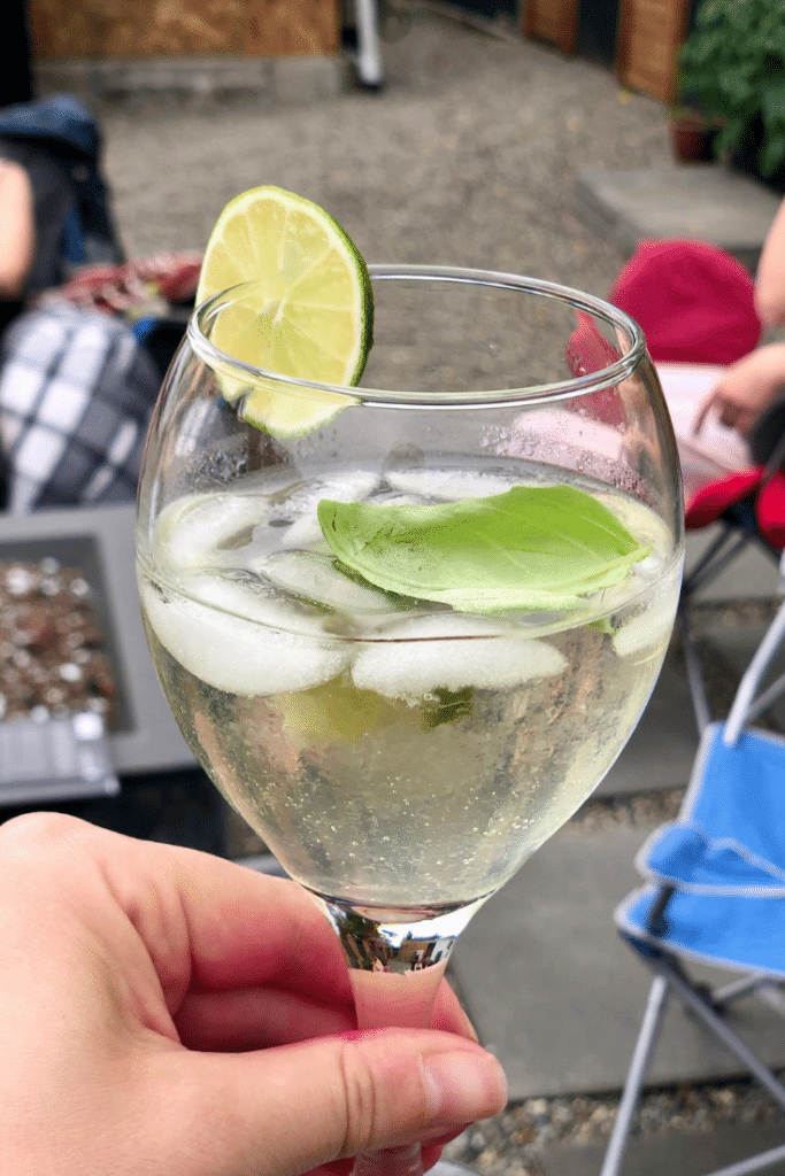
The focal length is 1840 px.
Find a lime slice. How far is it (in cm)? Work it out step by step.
Location: (289, 307)
Endpoints: (267, 187), (307, 432)
Apparent size = sqrt((307 - 267)^2 + (432 - 187)^2) = 248 px
Actual size ≈ 4.2 cm
Distance = focal length * actual size / apparent size = 1840 * 4.2 / 248 = 31.2 cm
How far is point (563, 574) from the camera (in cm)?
27.7
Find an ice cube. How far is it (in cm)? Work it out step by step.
Location: (451, 657)
Endpoints: (354, 663), (559, 652)
Apparent size = sqrt((559 - 354)^2 + (663 - 652)^2) = 205 px
Actual size ≈ 3.1 cm
Distance = focal length * actual size / apparent size = 1840 * 3.1 / 205 = 27.8 cm
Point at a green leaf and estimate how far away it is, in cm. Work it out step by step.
Location: (485, 548)
Endpoints: (328, 541), (647, 552)
Apparent size = sqrt((647 - 328)^2 + (552 - 541)^2) = 319 px
Actual size ≈ 4.9 cm
Distance = focal length * actual size / apparent size = 1840 * 4.9 / 319 = 28.3 cm
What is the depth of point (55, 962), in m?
0.31
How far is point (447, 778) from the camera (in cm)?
28.4
